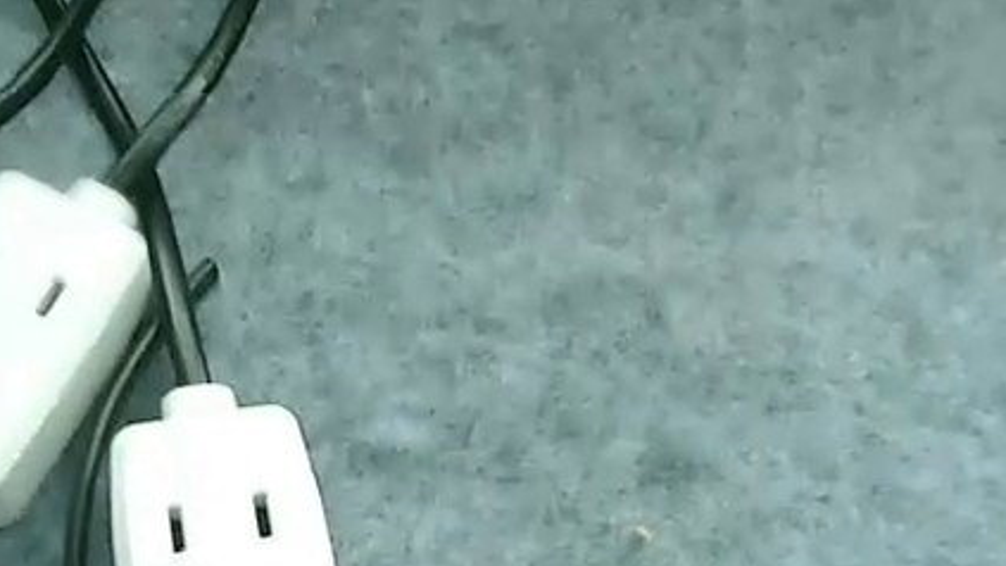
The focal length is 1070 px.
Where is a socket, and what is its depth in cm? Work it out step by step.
Location: (212, 519)
Opposite edges: (112, 548), (322, 504)
Apparent span = sqrt((322 - 112)^2 + (548 - 504)^2) = 215 px
Physical span ≈ 2.9 cm
Depth = focal length * physical span / apparent span = 1070 * 2.9 / 215 = 14.4 cm
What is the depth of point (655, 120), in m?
0.215
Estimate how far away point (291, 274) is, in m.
0.191
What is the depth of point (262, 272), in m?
0.190
